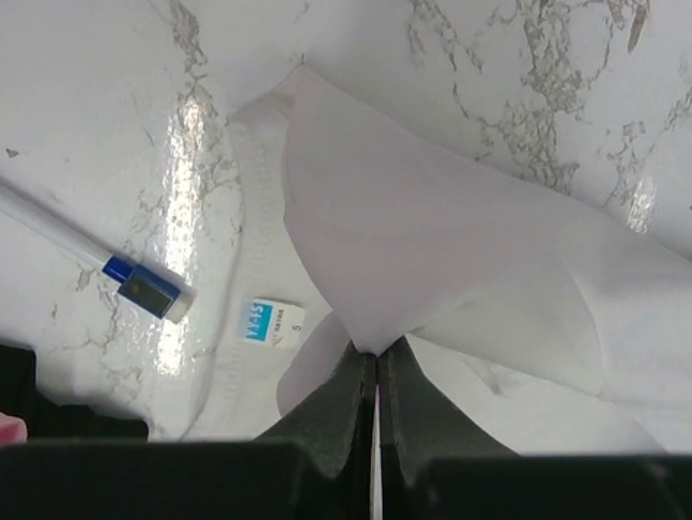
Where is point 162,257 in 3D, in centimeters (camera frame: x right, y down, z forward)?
(-8.4, -0.1, 26.9)

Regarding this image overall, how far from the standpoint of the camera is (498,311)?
0.287m

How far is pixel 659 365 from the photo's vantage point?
0.310 m

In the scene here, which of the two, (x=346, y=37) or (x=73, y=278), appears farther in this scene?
(x=73, y=278)

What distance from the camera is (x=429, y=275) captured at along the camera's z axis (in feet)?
0.850

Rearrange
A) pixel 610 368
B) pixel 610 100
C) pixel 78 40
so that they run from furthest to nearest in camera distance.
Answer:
pixel 610 368
pixel 610 100
pixel 78 40

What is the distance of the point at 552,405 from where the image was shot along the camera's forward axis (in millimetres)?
319

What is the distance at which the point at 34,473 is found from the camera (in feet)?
0.112

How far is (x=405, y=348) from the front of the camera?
0.413 ft

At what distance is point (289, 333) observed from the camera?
0.944 ft

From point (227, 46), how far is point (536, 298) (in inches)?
7.40

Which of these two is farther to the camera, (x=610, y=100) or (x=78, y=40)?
(x=610, y=100)

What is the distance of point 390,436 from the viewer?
0.081 meters

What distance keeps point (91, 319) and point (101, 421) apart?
0.167ft

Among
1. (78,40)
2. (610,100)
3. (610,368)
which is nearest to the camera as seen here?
(78,40)

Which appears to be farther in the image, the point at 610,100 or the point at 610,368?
the point at 610,368

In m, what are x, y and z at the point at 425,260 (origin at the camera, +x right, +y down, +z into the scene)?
(0.036, 0.000, 0.258)

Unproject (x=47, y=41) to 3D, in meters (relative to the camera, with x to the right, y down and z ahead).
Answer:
(-0.119, -0.087, 0.236)

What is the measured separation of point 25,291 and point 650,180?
305 mm

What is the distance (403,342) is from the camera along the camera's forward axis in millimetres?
130

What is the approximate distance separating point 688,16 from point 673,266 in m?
0.123

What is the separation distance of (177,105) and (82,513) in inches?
9.34
